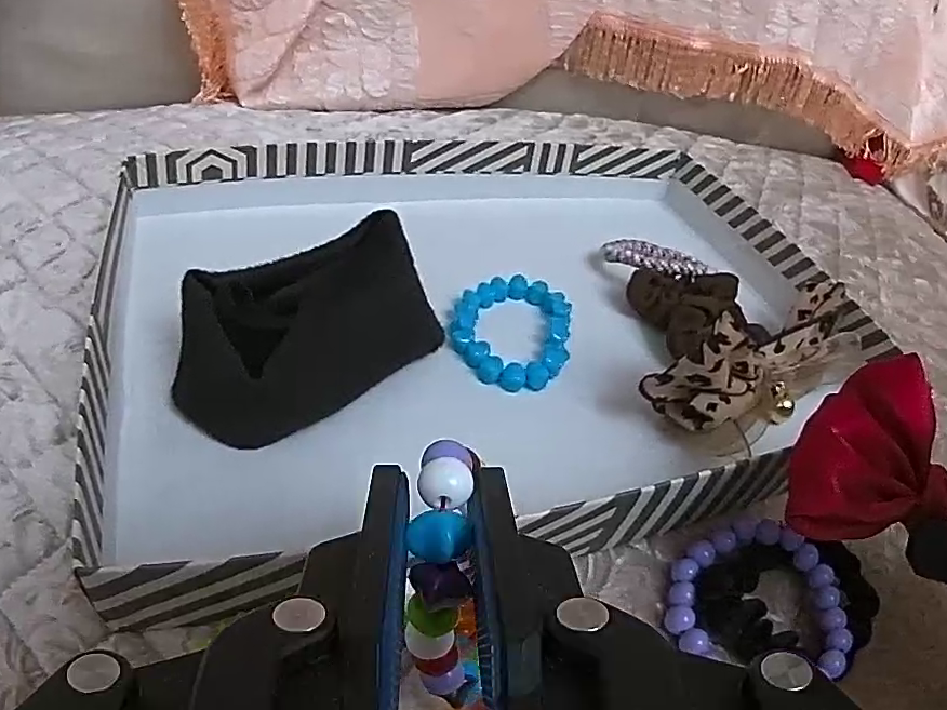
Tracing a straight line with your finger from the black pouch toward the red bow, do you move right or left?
right
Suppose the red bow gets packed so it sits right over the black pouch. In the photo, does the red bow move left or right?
left
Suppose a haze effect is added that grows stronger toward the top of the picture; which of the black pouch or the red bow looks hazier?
the black pouch
